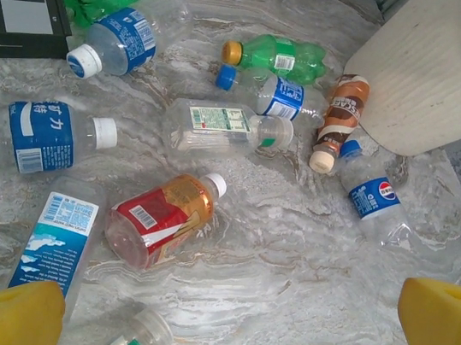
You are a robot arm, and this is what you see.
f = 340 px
What does the red-labelled bottle located at [161, 218] measure lengthwise? I need it in centimetres.
13.1 cm

How wide should I open the fingers to get around the red-labelled bottle located at [161, 218]? I need it in centimetres.
5.7 cm

Report the depth value at the bin located at [434, 62]. I need it in centimetres.
43.8 cm

